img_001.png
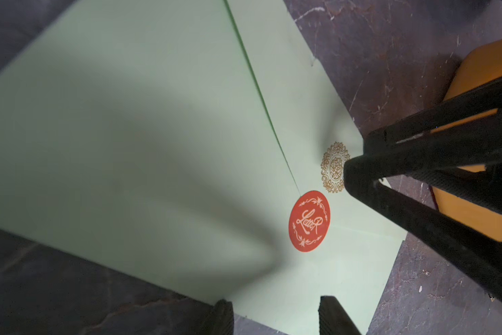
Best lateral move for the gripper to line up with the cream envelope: left.
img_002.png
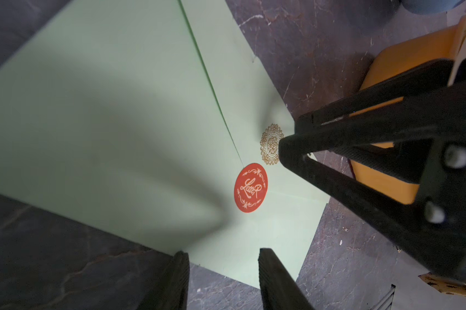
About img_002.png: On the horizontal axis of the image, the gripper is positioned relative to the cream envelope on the right.
